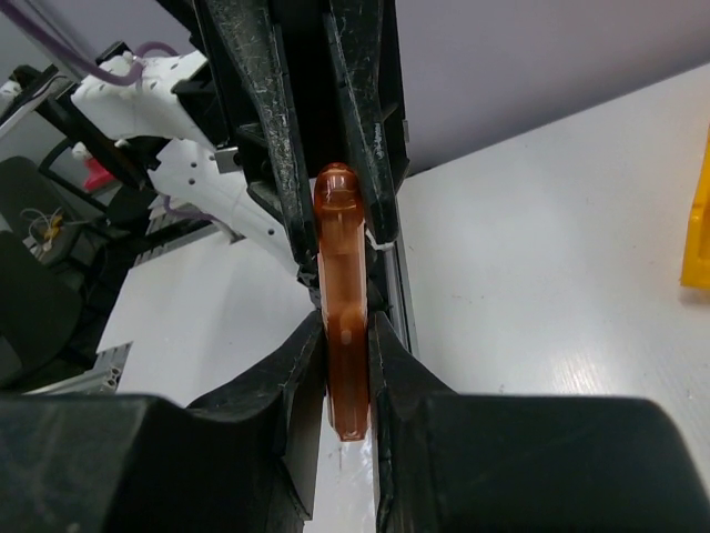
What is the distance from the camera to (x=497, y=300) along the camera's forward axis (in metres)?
0.52

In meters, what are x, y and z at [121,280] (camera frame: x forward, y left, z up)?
(2.491, 1.402, -0.098)

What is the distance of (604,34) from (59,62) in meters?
0.75

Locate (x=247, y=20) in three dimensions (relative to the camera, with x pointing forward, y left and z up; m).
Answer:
(0.126, 0.034, 0.071)

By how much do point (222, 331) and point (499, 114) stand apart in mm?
566

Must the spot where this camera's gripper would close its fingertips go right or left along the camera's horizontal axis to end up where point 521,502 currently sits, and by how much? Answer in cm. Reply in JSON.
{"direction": "right", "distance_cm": 1.7}

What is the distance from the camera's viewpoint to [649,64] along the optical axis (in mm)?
649

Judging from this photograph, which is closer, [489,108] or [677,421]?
[677,421]

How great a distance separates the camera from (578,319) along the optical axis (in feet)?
1.52

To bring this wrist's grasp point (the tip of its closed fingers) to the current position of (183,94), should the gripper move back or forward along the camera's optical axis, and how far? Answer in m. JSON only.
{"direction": "forward", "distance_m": 0.146}

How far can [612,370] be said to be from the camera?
41.7 centimetres

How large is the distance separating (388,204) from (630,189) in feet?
1.76

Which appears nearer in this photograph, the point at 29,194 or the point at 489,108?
the point at 489,108

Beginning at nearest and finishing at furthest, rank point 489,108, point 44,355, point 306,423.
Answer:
point 306,423, point 489,108, point 44,355

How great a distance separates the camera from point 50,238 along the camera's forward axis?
7.423ft

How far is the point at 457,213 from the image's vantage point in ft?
2.08

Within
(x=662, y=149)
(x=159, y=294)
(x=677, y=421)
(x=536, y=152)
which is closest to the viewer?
(x=677, y=421)

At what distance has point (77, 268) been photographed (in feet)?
8.02

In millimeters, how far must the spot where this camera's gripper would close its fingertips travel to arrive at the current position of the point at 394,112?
81

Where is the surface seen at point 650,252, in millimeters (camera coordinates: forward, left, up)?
(472, -313, 12)

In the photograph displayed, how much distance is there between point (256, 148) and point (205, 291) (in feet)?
2.17

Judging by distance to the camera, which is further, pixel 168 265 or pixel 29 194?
pixel 29 194

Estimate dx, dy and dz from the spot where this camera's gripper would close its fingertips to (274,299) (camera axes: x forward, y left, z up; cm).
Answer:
(53.7, 13.6, -3.7)

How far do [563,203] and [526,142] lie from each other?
0.475 ft

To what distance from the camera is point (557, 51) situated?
0.63 meters

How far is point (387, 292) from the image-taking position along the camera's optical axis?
0.59 meters

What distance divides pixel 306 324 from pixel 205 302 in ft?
2.25
